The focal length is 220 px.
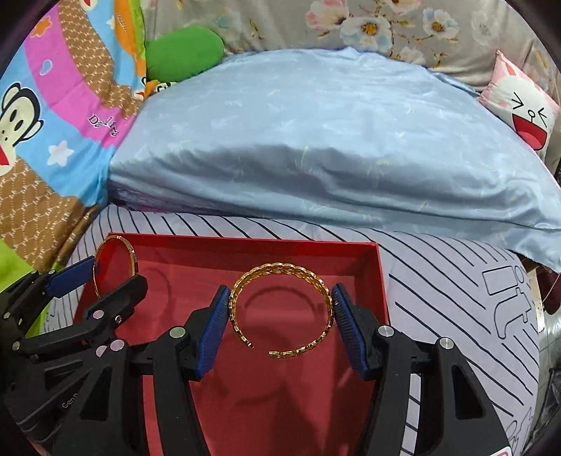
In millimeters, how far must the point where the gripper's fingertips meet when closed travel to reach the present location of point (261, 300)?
45

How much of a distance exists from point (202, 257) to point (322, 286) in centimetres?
10.5

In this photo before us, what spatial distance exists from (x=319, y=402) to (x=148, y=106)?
705mm

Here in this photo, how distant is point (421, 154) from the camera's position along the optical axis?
222 mm

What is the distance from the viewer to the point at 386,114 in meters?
0.285

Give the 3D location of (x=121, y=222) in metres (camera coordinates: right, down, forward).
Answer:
(-0.224, -0.019, 0.242)

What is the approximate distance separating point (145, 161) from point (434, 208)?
430 mm

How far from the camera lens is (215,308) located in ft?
0.302

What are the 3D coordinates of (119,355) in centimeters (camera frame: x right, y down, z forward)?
(-5.7, 4.2, 5.2)

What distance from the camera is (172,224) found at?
0.228 metres

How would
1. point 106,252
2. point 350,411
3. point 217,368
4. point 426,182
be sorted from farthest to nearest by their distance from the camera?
point 426,182 > point 106,252 > point 217,368 > point 350,411

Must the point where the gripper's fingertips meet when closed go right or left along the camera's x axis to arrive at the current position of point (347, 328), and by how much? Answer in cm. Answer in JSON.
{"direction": "right", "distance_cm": 2.8}

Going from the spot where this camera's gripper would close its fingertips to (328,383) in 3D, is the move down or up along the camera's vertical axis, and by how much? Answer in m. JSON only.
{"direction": "down", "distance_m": 0.067}

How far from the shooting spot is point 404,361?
55 millimetres

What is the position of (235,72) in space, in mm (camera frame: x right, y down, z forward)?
(-146, -518, 533)

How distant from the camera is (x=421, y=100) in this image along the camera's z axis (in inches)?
13.84

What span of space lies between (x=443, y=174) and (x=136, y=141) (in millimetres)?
490

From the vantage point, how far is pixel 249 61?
610mm

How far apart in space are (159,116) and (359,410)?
21.97 inches

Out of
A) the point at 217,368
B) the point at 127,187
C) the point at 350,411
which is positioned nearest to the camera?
the point at 350,411

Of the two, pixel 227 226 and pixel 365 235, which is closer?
pixel 365 235

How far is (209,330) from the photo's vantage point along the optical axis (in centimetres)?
7.8

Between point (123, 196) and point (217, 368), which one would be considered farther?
point (123, 196)

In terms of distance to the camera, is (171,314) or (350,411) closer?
(350,411)

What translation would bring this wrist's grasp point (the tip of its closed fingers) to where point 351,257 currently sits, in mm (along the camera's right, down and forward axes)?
(49, -21, 19)

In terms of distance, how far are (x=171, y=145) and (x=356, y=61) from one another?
0.725m

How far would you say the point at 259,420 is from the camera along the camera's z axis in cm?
11.2
